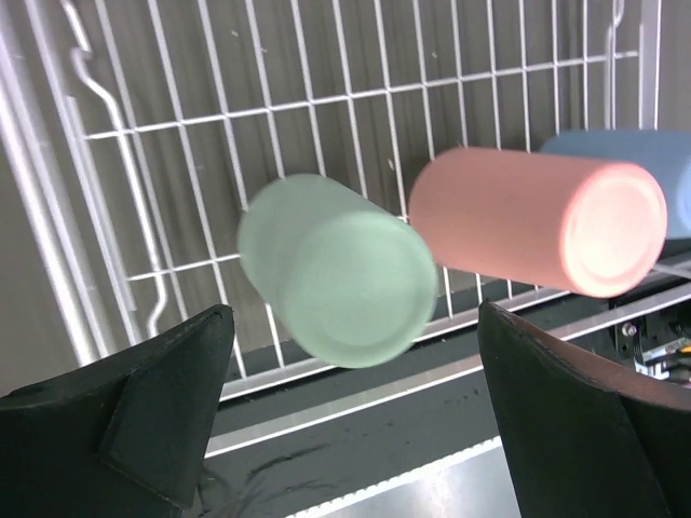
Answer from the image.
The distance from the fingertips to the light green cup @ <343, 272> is 15 mm.
